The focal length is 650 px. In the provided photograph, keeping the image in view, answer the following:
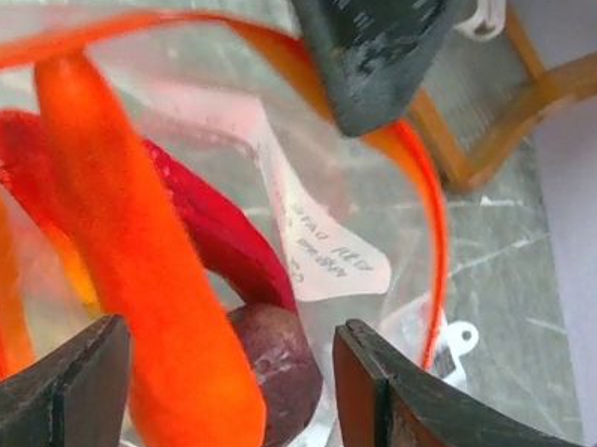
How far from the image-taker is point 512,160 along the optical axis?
1.982 feet

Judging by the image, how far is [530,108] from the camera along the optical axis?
564 millimetres

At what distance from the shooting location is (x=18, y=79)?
0.32 m

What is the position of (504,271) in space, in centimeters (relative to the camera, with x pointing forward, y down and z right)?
(56.8, 4.2, 17.6)

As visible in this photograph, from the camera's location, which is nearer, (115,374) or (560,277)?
(115,374)

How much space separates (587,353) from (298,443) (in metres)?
0.34

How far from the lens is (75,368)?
103mm

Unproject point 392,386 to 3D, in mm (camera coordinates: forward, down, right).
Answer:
(95, 24, 14)

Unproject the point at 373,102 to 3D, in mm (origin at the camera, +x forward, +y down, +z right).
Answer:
(120, -22, 13)

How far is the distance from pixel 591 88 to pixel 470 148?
10.1cm

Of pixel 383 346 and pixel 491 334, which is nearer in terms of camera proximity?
pixel 383 346

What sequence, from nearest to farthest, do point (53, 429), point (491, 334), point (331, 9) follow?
point (53, 429)
point (331, 9)
point (491, 334)

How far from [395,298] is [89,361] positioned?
384 mm

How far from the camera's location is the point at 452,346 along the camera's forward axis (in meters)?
0.50

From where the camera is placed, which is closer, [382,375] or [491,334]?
[382,375]

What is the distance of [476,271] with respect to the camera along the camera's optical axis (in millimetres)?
542

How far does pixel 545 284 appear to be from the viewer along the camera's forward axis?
0.60 m

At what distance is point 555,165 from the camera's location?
2.041 feet

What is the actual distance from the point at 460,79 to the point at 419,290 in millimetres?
195

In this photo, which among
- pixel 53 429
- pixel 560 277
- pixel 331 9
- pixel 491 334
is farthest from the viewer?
pixel 560 277

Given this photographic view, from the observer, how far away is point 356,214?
467 mm

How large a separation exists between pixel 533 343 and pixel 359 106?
510mm

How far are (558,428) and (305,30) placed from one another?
0.56 meters
